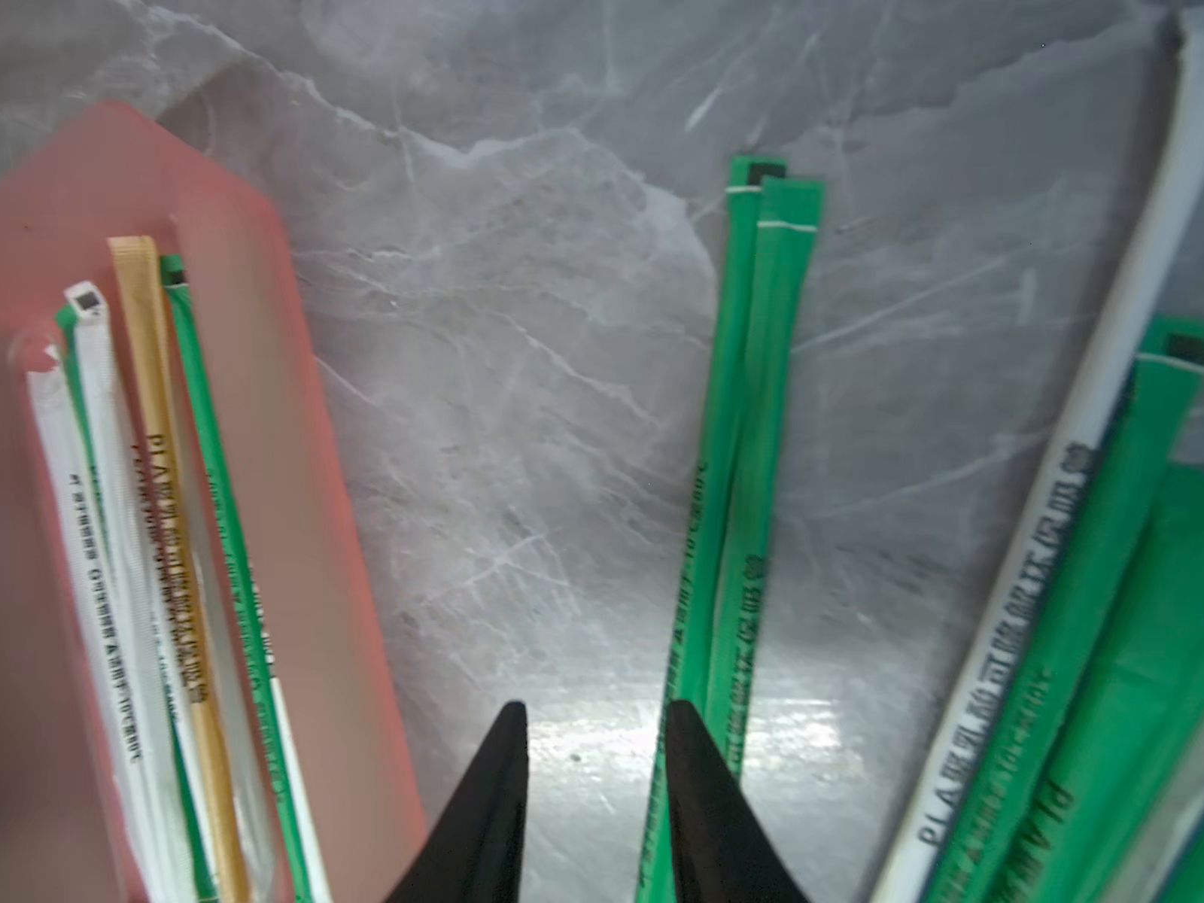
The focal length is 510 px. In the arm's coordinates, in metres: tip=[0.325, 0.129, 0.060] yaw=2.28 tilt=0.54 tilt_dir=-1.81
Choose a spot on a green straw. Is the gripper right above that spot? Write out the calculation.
Green straw: at (689, 653)
Going straight down, the gripper lands at: (657, 634)
Gap right in the picture ~ 0.009 m
Gap up in the picture ~ -0.003 m
Picture right, in the arm's axes = (cos(yaw), sin(yaw)) = (cos(2.28), sin(2.28)) = (-0.651, 0.759)
Picture up, in the arm's axes = (-sin(yaw), cos(yaw)) = (-0.759, -0.651)
Move = gap right * picture right + gap up * picture up = 0.009 * (-0.651, 0.759) + (-0.003) * (-0.759, -0.651) = (-0.004, 0.009) m
Goal = tip + move = (0.325, 0.129) + (-0.004, 0.009) = (0.321, 0.138) m
Distance to move = sqrt((-0.004)**2 + 0.009**2) = 0.010 m
Lined up (within 0.02 m)? 0.010 < 0.02, so yes
